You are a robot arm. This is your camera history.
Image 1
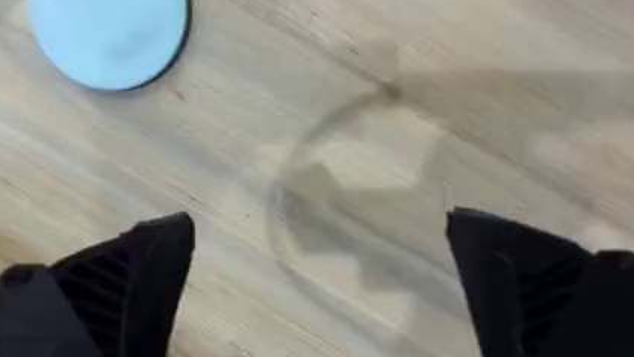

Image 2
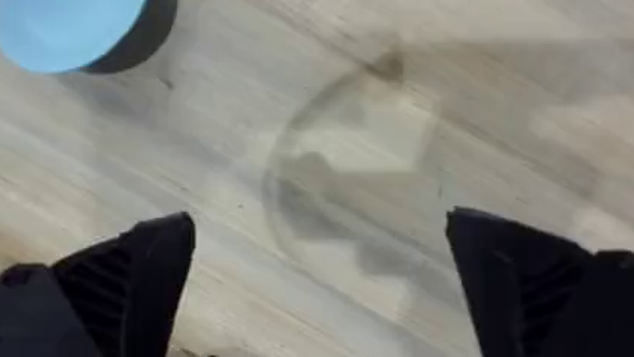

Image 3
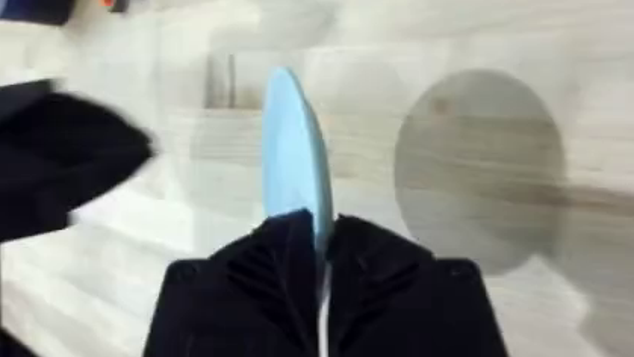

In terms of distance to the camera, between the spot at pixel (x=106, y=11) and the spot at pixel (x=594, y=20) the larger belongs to the spot at pixel (x=106, y=11).
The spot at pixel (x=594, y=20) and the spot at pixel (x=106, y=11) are 0.508 m apart.
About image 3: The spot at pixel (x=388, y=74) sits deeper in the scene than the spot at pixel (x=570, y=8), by 0.079 m.
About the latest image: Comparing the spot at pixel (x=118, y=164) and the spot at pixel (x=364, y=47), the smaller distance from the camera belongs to the spot at pixel (x=118, y=164).
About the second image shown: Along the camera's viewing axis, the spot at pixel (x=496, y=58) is 0.358 m out.
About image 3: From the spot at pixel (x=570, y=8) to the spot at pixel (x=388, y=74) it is 0.115 m.
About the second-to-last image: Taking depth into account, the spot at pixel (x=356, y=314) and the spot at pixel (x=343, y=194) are 0.092 m apart.
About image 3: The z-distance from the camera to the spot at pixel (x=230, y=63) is 0.468 m.
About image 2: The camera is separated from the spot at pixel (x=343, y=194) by 0.390 m.
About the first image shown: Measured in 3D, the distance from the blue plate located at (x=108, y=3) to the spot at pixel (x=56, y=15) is 0.039 m.
